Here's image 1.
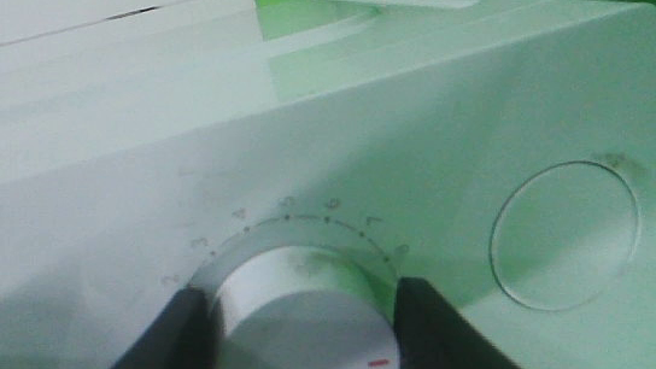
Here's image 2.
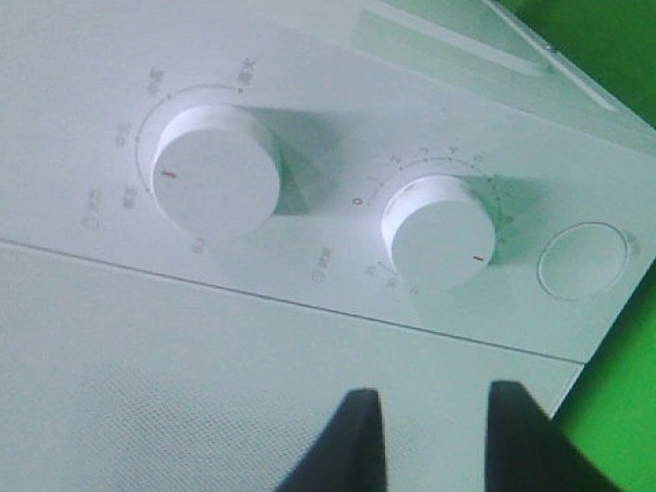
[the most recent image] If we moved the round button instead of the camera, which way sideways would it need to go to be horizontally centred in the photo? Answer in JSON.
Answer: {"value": "left"}
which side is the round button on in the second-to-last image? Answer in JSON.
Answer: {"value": "right"}
